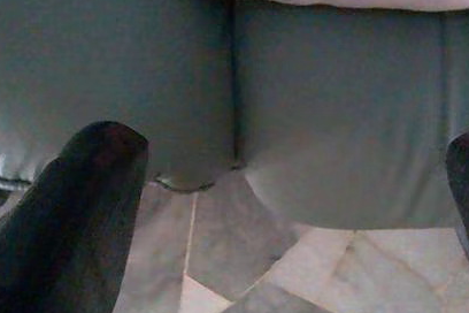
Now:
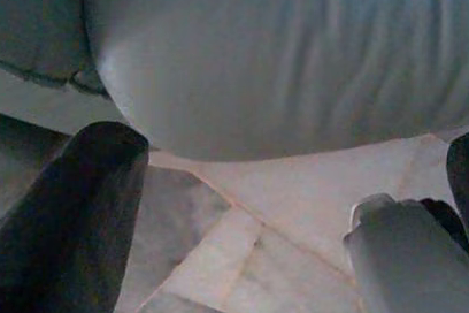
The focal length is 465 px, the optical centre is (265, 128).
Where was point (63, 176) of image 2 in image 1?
on the gripper
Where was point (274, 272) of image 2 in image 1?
[363, 274]
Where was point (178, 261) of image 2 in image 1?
[277, 257]
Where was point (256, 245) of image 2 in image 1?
[348, 250]
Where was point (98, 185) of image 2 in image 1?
on the gripper
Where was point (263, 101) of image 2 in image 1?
[381, 210]
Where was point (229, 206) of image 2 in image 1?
hidden
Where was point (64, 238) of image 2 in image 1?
on the gripper
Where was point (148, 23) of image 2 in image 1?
[291, 153]
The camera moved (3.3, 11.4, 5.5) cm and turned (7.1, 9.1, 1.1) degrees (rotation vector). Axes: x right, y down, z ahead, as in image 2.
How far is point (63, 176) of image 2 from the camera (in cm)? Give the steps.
Match in image 1: it moves with the camera, so can't triangulate
Depth by eye ≈ 7.3 cm
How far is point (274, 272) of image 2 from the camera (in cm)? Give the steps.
Match in image 1: (363, 274)
Lens distortion: small
With the camera's turn undone = (363, 274) rotated by (-7.1, -9.1, -1.1) degrees = (294, 335)
Shift in y = 335 - 272 = 63 px
Pixels from centre = 335 - 128 = 207 px
Depth = (focal length * move down - pixels from centre * move ahead) / shift = (465 * 11.4 - 207 * 5.5) / 63 = (5301 - 1138.5) / 63 = 4162.5 / 63 = 66.1 cm
